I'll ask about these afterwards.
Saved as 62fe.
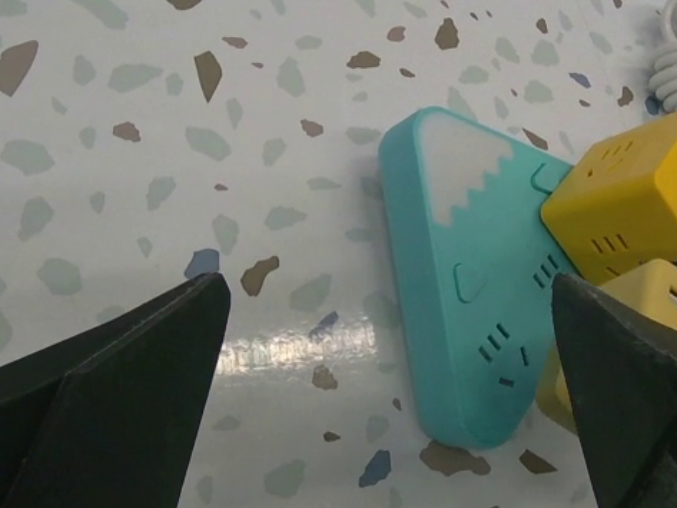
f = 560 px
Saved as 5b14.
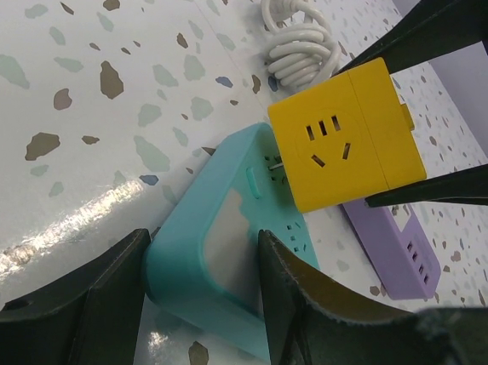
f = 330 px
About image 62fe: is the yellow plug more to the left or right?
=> right
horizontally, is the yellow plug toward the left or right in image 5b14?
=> right
